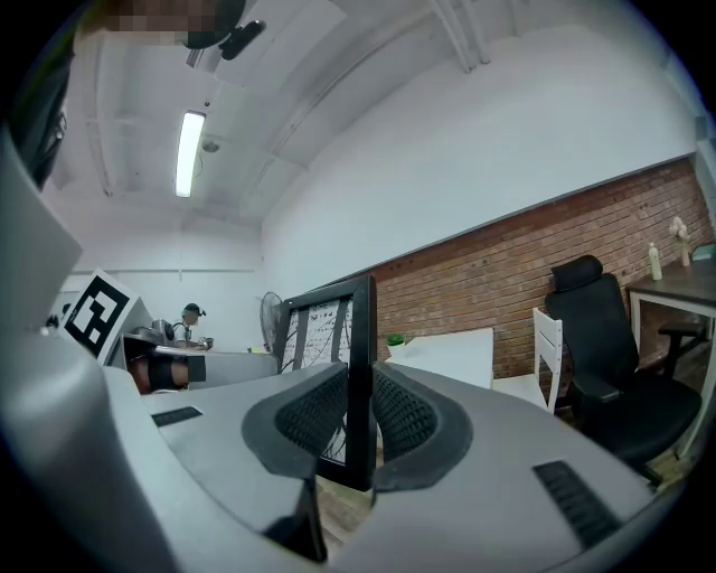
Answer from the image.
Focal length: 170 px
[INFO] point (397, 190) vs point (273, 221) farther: Point (273, 221).
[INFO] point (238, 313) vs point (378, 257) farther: Point (238, 313).
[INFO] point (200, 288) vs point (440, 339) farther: Point (200, 288).
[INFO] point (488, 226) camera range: 3.2 ft.
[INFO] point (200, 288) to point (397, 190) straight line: 10.2 ft.
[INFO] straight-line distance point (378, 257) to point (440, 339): 2.6 ft.
